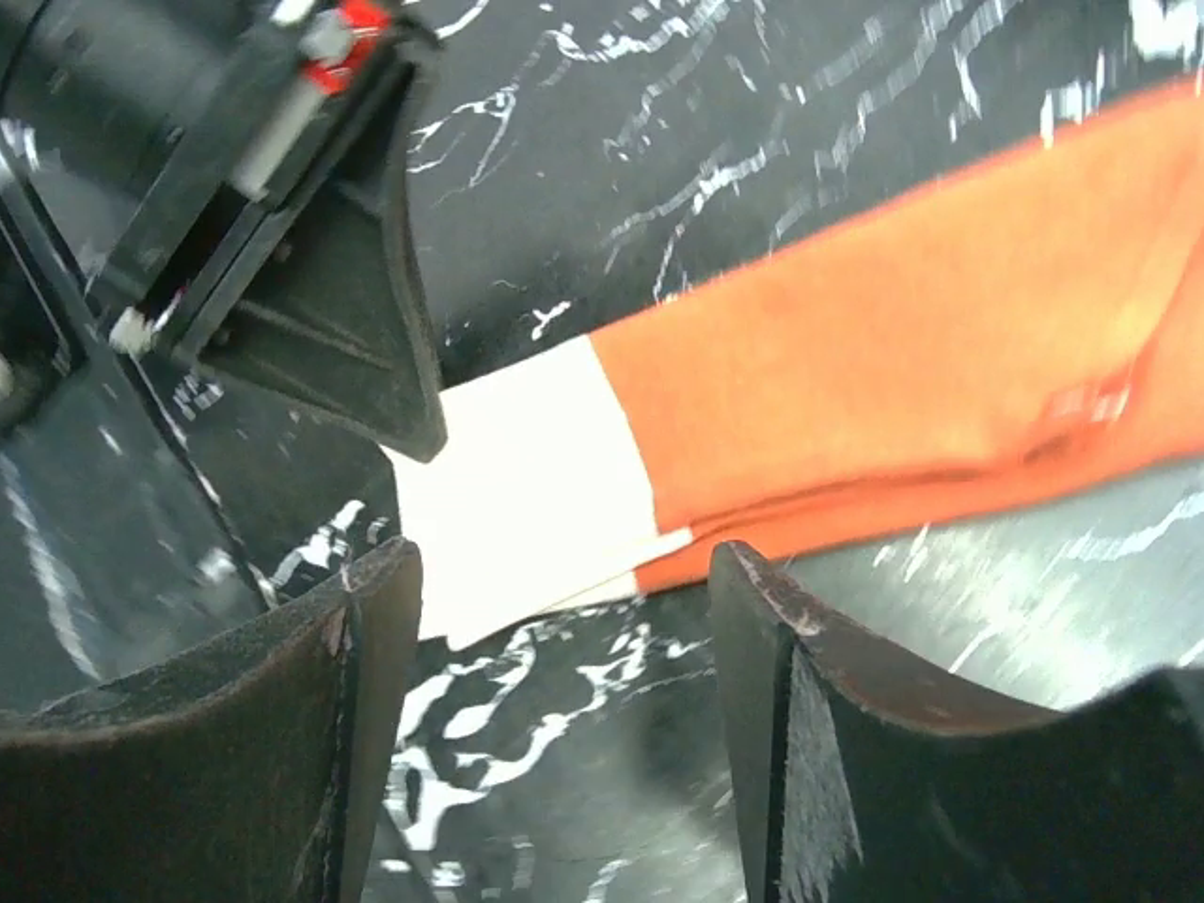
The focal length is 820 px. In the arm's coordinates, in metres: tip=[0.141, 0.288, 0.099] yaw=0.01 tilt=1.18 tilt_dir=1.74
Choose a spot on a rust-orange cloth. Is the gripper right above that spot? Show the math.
Rust-orange cloth: at (1120, 296)
Going straight down, the gripper lands at: (689, 603)
Offset right in the image ≈ 0.117 m
Offset up in the image ≈ 0.069 m
Image right, in the arm's axes = (cos(yaw), sin(yaw)) = (cos(0.01), sin(0.01)) = (1.000, 0.010)
Image up, in the arm's axes = (-sin(yaw), cos(yaw)) = (-0.010, 1.000)
Move = offset right × image right + offset up × image up = 0.117 × (1.000, 0.010) + 0.069 × (-0.010, 1.000) = (0.116, 0.070) m
Goal = tip + move = (0.141, 0.288) + (0.116, 0.070) = (0.257, 0.358) m
Distance to move = √(0.116² + 0.070²) = 0.135 m
Lined up (within 0.02 m)? 0.135 ≥ 0.02, so no
